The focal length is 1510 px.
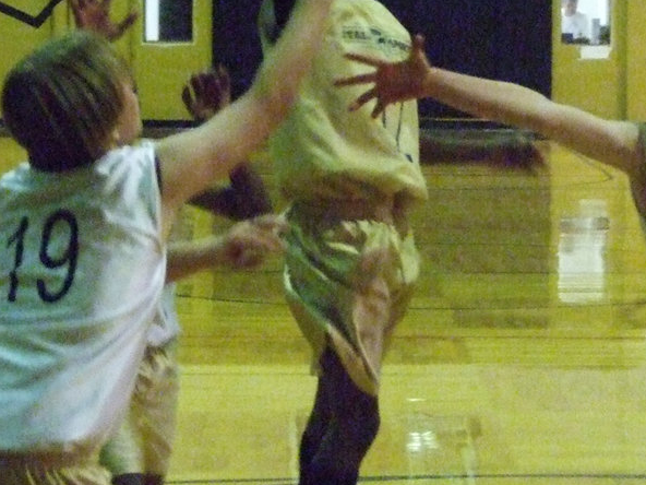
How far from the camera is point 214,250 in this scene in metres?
2.69

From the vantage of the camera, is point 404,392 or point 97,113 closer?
point 97,113

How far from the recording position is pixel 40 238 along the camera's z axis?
7.82 ft

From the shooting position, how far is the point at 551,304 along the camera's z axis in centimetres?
785

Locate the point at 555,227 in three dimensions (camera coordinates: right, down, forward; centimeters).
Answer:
(165, -10, 1062)

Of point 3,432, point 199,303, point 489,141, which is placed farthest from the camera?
point 489,141

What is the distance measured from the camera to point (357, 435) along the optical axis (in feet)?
11.3

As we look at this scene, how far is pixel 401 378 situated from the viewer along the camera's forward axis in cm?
631

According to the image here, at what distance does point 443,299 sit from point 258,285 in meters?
1.15

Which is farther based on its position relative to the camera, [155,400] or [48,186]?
[155,400]

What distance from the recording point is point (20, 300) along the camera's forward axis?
7.74 ft

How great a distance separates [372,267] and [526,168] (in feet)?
37.4

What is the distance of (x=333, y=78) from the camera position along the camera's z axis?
3.41m

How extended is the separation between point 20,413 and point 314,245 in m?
1.27

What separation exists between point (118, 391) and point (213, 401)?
11.7 ft

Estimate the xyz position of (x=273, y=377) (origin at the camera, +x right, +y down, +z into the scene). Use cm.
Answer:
(-21, 56, 633)

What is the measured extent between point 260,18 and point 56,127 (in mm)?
1283

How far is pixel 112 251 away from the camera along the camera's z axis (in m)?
2.36

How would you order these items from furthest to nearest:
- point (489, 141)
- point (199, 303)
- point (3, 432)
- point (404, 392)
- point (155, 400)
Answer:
point (489, 141), point (199, 303), point (404, 392), point (155, 400), point (3, 432)

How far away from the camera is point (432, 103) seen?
16892 mm

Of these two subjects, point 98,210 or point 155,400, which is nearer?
point 98,210

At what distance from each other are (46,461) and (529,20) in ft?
51.3

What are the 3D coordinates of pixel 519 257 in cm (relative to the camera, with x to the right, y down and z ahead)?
(122, 9, 931)
